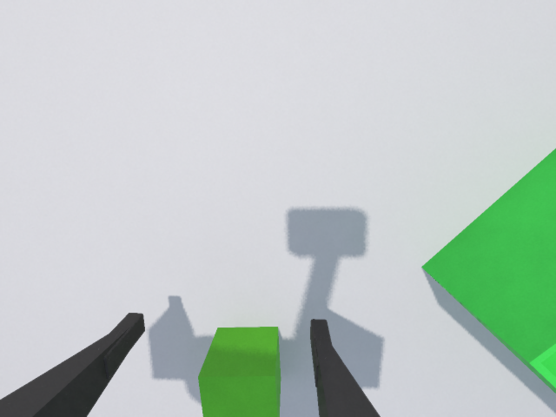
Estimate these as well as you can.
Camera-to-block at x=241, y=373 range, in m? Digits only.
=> 0.142
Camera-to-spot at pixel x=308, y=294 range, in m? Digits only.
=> 0.173
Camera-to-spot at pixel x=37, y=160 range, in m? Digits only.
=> 0.162
